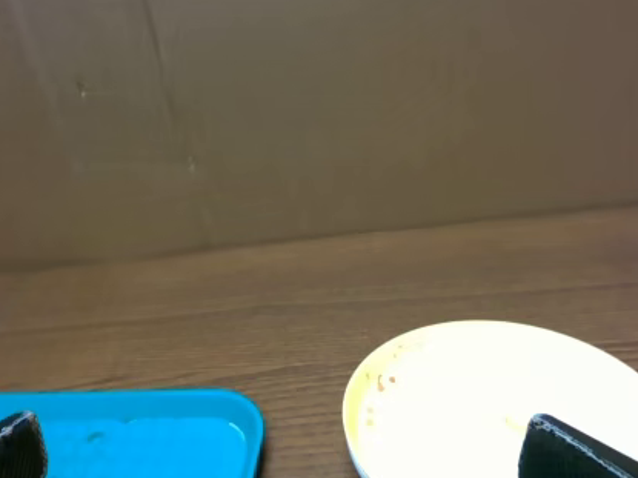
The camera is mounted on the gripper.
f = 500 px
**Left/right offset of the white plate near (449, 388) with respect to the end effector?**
Right by 0.115 m.

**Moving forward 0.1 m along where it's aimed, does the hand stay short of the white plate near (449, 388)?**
Yep.

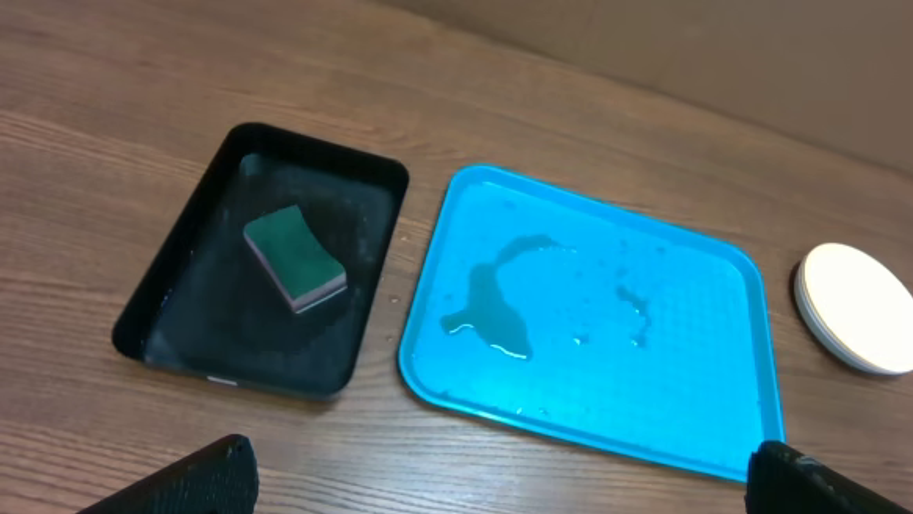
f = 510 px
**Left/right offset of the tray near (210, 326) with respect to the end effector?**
Left by 0.258 m.

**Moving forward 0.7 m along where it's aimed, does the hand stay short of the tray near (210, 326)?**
Nope.

